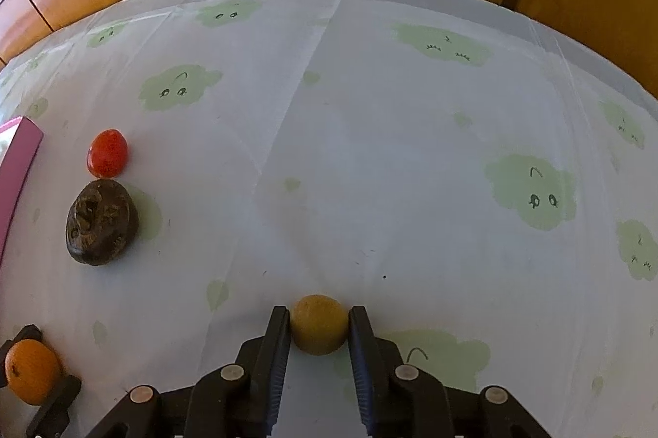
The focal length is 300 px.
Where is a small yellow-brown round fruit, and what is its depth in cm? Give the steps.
Location: (319, 326)
Opposite edges: (320, 294), (320, 355)
Size in pixels = 355 - 294 = 61 px
Physical size ≈ 2.4 cm
Depth = focal length · physical size / size in pixels = 300 · 2.4 / 61 = 11.8 cm
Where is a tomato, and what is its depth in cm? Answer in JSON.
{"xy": [108, 154], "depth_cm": 14.0}
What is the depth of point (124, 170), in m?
0.154
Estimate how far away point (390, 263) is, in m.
0.127
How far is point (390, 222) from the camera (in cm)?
13.2
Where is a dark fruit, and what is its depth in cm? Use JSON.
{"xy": [100, 222], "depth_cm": 12.1}
